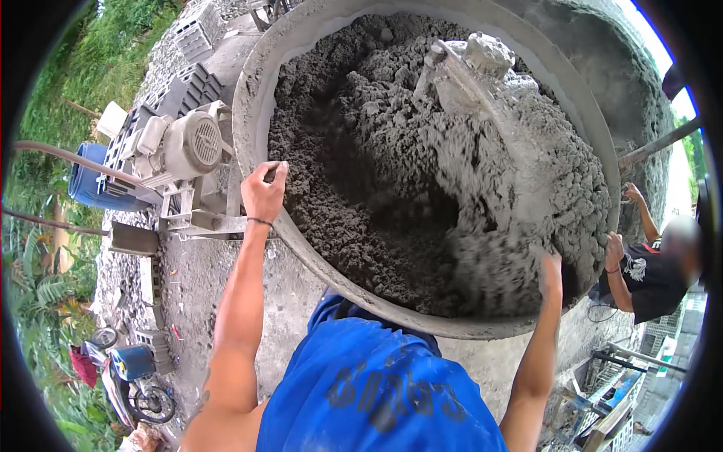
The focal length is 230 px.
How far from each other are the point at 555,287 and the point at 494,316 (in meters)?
0.225

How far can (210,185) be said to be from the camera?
108.8 cm

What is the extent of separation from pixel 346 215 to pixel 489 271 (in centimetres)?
42.6

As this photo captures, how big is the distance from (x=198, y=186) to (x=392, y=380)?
103.2cm

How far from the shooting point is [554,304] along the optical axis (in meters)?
0.328

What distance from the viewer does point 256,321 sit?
342 millimetres

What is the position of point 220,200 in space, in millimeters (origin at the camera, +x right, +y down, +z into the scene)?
(-784, -190, 1158)

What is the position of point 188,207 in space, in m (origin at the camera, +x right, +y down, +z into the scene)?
(-0.712, -0.113, 0.788)

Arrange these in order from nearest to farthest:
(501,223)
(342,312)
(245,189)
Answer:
(245,189)
(342,312)
(501,223)

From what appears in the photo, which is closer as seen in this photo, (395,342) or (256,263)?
(395,342)

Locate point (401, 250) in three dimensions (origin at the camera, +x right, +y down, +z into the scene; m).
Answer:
(0.123, 0.047, 0.660)

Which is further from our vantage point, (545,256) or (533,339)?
(545,256)

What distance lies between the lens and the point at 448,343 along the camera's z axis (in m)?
1.359

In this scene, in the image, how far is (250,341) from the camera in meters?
0.317

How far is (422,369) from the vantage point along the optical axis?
0.915ft

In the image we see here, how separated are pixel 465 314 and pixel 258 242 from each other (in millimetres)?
547

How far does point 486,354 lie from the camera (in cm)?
141.8

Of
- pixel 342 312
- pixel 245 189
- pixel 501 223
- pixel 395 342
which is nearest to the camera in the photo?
pixel 395 342

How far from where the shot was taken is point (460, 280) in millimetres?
582

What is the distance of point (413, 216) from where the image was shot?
27.54 inches

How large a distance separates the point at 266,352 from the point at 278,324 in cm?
27.3

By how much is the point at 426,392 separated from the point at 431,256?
1.509 feet

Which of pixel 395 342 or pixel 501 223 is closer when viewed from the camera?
pixel 395 342
